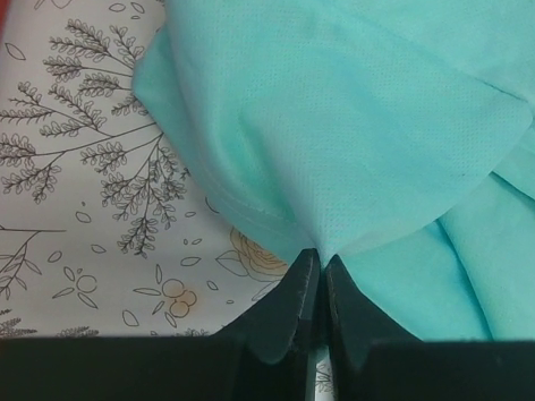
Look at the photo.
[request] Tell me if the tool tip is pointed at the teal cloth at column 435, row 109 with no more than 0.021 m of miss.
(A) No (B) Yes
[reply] (A) No
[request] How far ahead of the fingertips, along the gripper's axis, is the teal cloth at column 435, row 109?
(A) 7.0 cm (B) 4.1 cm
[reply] (A) 7.0 cm
